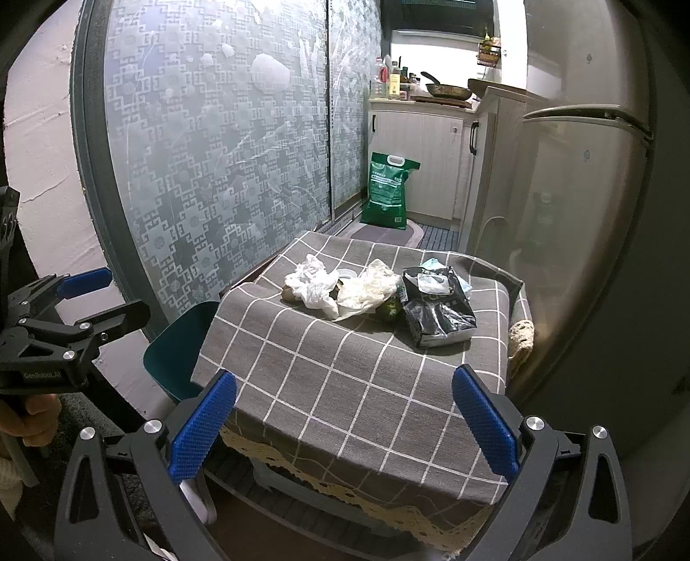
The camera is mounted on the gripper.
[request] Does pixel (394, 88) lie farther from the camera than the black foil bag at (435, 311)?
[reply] yep
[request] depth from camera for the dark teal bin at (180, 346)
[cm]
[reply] 49.1 centimeters
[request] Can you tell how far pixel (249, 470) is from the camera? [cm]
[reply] 46.9 centimeters
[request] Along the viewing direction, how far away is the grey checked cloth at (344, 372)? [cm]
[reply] 19.8 centimeters
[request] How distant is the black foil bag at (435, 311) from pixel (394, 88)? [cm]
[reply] 152.8 centimeters
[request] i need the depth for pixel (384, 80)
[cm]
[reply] 119.9 centimeters
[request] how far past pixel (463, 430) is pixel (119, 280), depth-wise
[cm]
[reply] 23.5 centimeters
